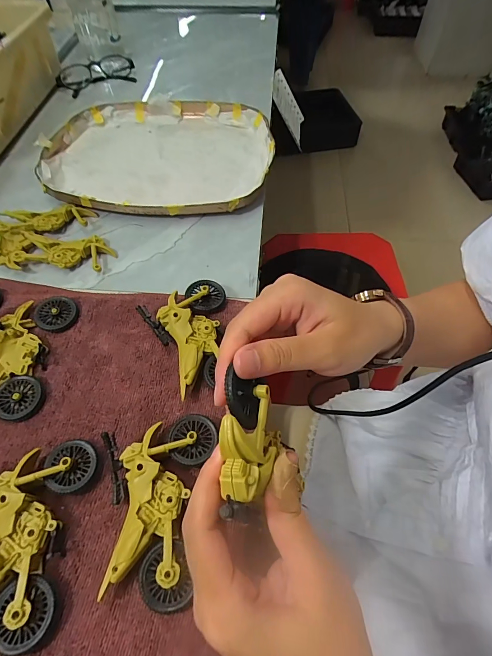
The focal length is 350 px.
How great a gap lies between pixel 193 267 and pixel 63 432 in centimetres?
19.9

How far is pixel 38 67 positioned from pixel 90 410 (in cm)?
55.2

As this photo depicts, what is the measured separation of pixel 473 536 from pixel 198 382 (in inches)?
9.26

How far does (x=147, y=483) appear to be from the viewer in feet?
0.781

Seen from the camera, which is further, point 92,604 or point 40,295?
point 40,295

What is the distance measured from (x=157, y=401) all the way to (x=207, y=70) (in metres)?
0.653

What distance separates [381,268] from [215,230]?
60.0 cm

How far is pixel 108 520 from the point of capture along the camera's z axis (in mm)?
244

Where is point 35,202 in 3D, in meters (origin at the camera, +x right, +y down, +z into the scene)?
(-0.265, -0.157, 0.442)

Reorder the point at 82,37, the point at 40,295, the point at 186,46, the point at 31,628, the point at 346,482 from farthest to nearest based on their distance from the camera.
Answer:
the point at 186,46 → the point at 82,37 → the point at 346,482 → the point at 40,295 → the point at 31,628

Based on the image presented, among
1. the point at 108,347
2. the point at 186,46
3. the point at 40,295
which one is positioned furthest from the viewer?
the point at 186,46

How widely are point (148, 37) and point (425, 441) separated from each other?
0.834m

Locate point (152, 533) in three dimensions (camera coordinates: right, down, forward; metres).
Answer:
(-0.060, 0.132, 0.226)

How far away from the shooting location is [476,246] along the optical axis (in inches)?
11.17

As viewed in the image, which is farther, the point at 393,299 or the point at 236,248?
the point at 236,248

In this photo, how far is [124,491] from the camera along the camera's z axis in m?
0.247

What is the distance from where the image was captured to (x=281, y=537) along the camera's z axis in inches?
6.61

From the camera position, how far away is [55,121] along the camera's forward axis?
1.781 ft

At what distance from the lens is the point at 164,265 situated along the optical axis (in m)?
0.382

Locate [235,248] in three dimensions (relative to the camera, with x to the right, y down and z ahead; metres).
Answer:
(-0.012, -0.090, 0.397)

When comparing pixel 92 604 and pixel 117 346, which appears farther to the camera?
pixel 117 346

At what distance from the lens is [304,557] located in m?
0.164

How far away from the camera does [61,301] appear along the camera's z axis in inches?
13.18
